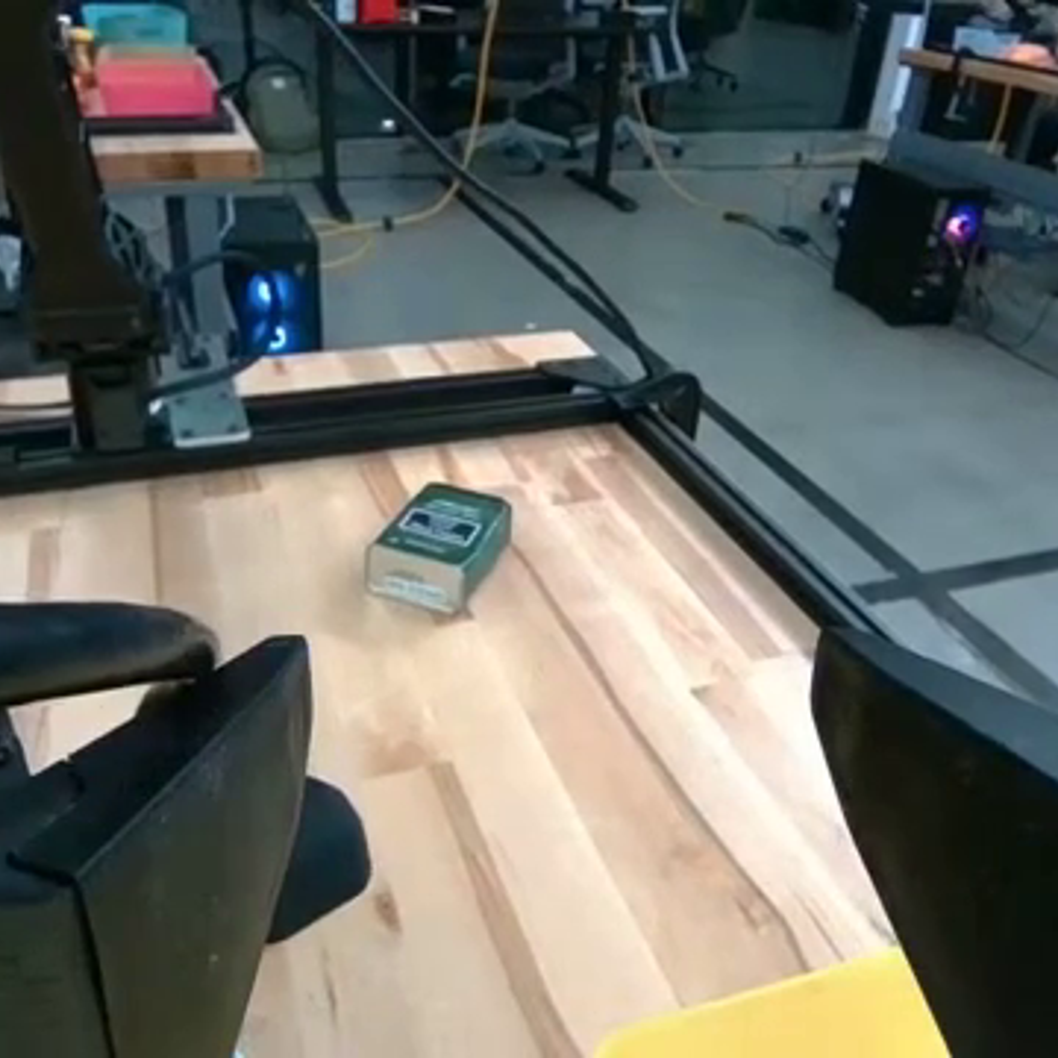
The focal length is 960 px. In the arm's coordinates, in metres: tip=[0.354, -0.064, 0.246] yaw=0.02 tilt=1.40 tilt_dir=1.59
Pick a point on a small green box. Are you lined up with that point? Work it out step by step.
Small green box: pixel (439, 551)
Where the gripper would land if lowered vertically: below the picture
Offset right in the picture ≈ -0.044 m
Offset up in the picture ≈ 0.368 m
Picture right, in the arm's axes = (cos(yaw), sin(yaw)) = (cos(0.02), sin(0.02)) = (1.000, 0.020)
Picture up, in the arm's axes = (-sin(yaw), cos(yaw)) = (-0.020, 1.000)
Move = offset right * picture right + offset up * picture up = -0.044 * (1.000, 0.020) + 0.368 * (-0.020, 1.000) = (-0.051, 0.367) m
New position = tip + move = (0.354, -0.064) + (-0.051, 0.367) = (0.303, 0.303) m
Distance to move = sqrt((-0.051)^2 + 0.367^2) = 0.371 m
Lined up (within 0.02 m)? 0.371 >= 0.02, so no
